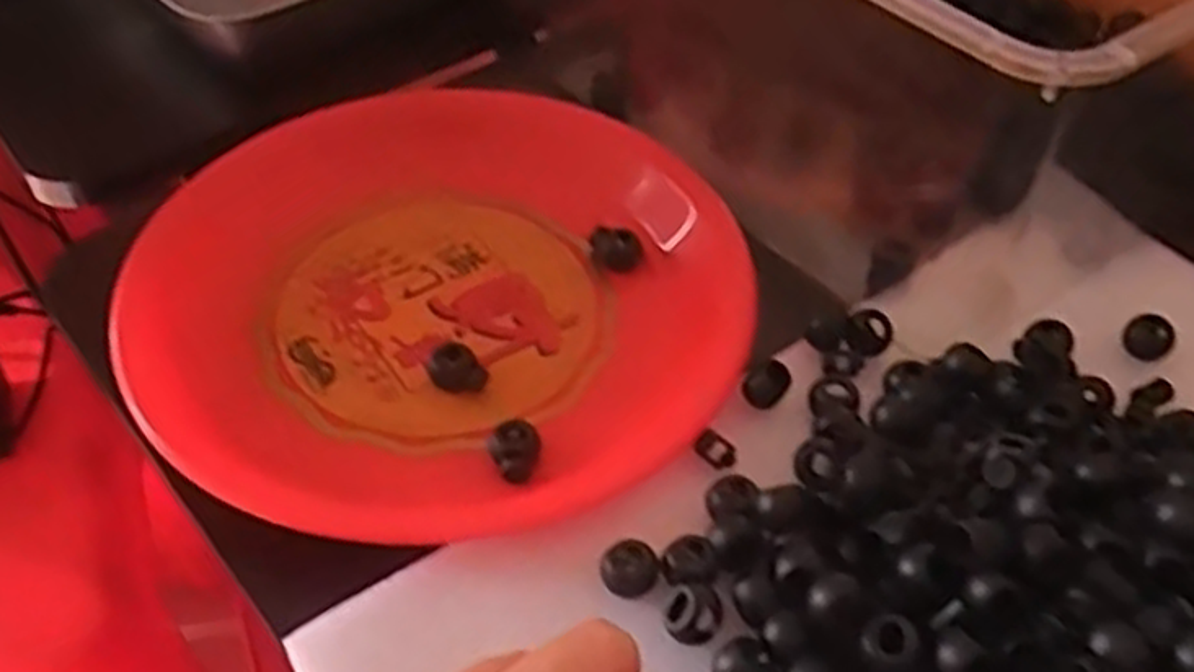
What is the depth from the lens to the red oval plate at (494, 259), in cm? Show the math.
Edge pixels: (110, 316), (758, 316)
True span across the view ≈ 24.9 cm
Span in the image = 758 - 110 = 648 px
Focal length ≈ 1070 px
Depth = focal length × true span / span in the image = 1070 × 24.9 / 648 = 41.1 cm
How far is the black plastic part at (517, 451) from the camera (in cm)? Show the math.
Edge pixels: (515, 418), (515, 484)
True span across the view ≈ 2.3 cm
Span in the image = 484 - 418 = 66 px
Depth = focal length × true span / span in the image = 1070 × 2.3 / 66 = 37.3 cm
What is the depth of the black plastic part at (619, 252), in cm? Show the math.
Edge pixels: (590, 252), (643, 252)
True span across the view ≈ 2.2 cm
Span in the image = 643 - 590 = 53 px
Depth = focal length × true span / span in the image = 1070 × 2.2 / 53 = 44.4 cm
